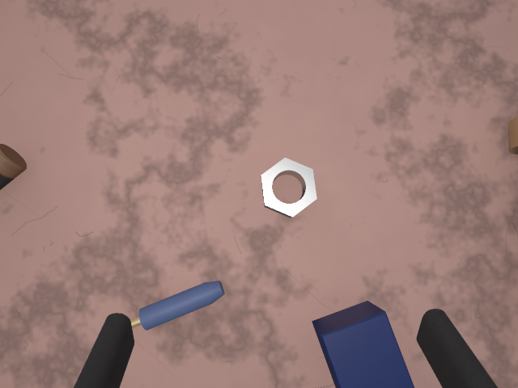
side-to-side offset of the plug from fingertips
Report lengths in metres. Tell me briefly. Maybe 0.042 m to the left.
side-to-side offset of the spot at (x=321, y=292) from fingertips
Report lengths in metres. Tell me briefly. Maybe 0.029 m to the right.
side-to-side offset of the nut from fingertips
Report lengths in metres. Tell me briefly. Maybe 0.016 m to the right.
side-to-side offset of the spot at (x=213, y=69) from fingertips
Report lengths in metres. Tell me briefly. Maybe 0.026 m to the left.
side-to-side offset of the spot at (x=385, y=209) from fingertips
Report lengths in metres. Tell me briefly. Maybe 0.064 m to the right.
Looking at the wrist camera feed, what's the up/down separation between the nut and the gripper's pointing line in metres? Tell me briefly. Nudge it 0.013 m up.
